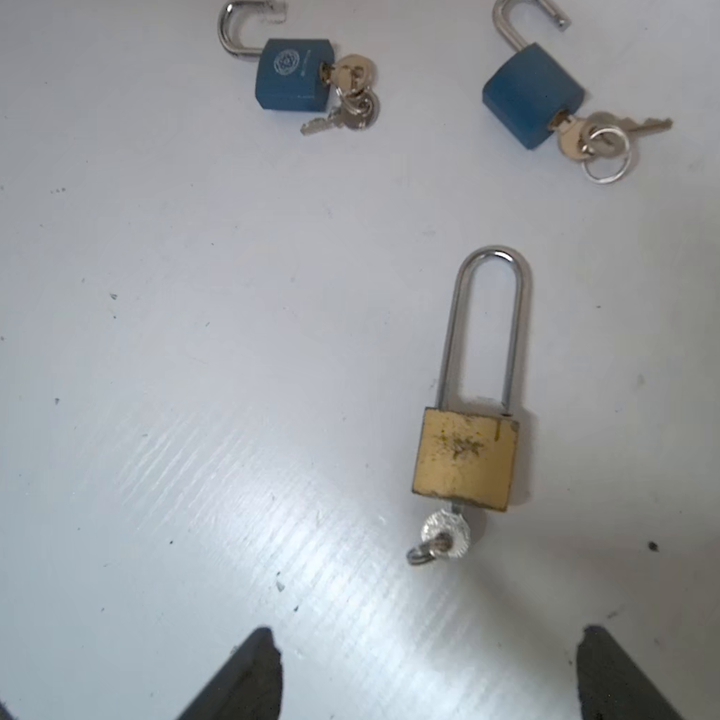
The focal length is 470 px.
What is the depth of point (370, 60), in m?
0.18
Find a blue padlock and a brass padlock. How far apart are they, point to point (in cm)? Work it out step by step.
Blue padlock: at (293, 60), depth ≈ 17.4 cm
Brass padlock: at (466, 449), depth ≈ 14.3 cm
Offset in the image plane ≈ 14.4 cm
Depth offset = 17.4 - 14.3 = 3.1 cm
Straight-line distance = sqrt(offset in the image plane^2 + depth offset^2) = sqrt(14.4^2 + 3.1^2) = 14.7 cm
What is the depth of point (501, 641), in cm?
14.7
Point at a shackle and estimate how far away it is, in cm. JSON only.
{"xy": [518, 39], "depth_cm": 16.8}
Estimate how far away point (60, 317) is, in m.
0.19
